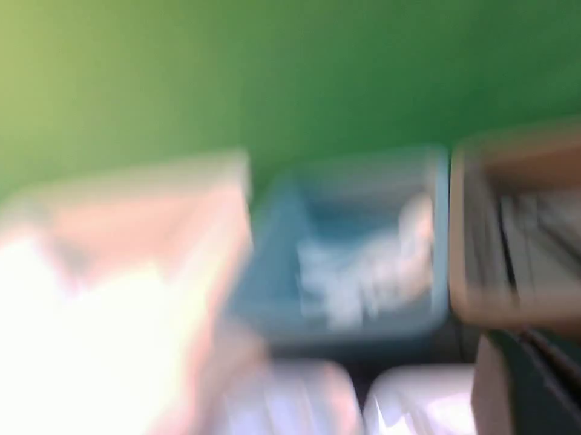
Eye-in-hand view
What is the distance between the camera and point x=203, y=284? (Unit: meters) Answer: 0.574
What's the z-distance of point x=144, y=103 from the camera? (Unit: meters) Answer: 0.746
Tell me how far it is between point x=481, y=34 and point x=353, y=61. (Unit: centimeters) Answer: 14.4
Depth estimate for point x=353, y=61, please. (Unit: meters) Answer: 0.644
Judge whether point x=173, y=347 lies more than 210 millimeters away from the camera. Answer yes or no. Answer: yes
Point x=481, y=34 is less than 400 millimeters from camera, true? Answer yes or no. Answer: no
